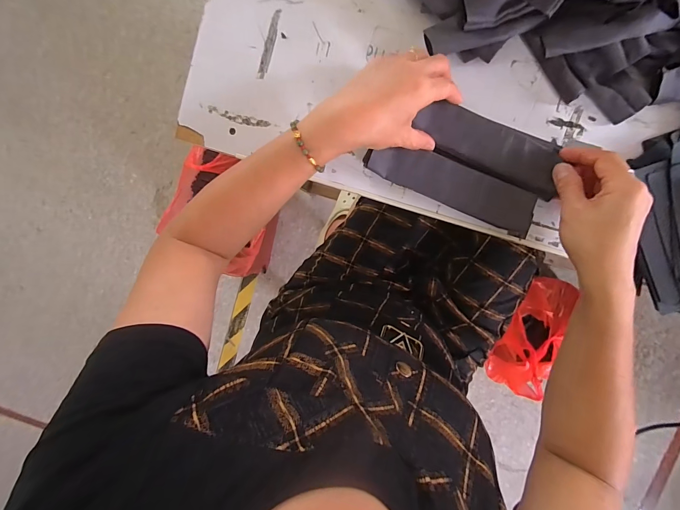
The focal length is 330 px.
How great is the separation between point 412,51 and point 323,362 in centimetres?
30.8

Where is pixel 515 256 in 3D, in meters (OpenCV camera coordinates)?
(0.256, 0.003, 0.478)

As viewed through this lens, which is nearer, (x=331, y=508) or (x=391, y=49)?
(x=331, y=508)

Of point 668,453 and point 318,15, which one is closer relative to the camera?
point 318,15

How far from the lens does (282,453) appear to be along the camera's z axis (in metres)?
0.215

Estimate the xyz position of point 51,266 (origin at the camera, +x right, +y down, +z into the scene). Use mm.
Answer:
(-1185, 49, 1343)

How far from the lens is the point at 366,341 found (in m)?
0.321

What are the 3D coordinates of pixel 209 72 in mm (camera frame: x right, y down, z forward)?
(-159, -223, 398)

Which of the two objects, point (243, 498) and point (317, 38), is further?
point (317, 38)

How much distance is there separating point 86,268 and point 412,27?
148.5cm

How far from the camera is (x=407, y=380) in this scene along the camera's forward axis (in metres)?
0.302

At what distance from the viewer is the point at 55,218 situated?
4.194ft

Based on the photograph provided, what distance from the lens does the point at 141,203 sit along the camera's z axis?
1229 millimetres

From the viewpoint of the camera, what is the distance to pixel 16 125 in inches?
48.02

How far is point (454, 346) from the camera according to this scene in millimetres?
535

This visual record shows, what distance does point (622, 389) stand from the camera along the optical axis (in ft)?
1.040

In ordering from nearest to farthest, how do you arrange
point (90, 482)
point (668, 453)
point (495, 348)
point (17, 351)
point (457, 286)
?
point (90, 482), point (457, 286), point (495, 348), point (668, 453), point (17, 351)

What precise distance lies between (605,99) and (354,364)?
382 mm

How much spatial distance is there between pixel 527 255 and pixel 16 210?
1.676 metres

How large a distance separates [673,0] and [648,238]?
0.736 ft

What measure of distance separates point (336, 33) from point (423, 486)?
1.482 ft

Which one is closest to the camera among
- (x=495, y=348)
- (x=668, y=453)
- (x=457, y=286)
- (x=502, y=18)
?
(x=502, y=18)

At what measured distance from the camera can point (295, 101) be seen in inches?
15.49
